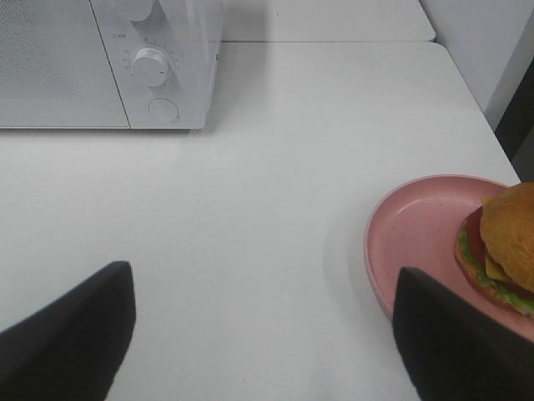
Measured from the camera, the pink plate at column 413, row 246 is 15.8 inches away.
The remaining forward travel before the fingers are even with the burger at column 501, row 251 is 7.3 inches.
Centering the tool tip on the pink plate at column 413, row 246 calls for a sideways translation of 5.7 inches to the right.
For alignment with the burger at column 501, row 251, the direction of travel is right.
